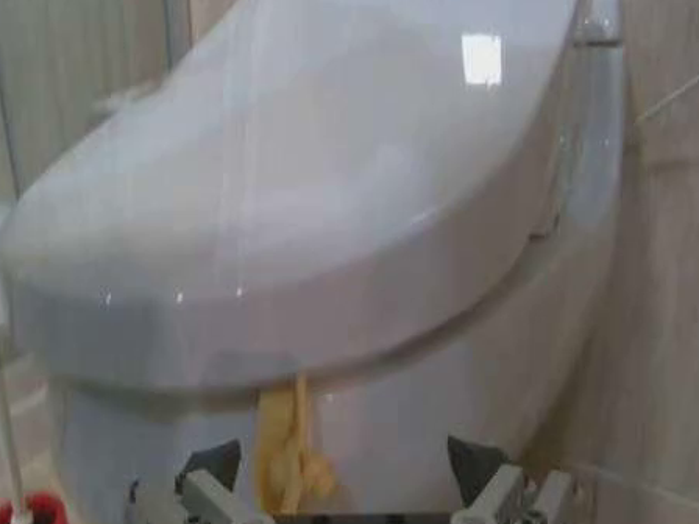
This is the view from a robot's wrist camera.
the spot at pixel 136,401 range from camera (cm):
25.9
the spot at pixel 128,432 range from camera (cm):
26.4
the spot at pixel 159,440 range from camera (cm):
25.8
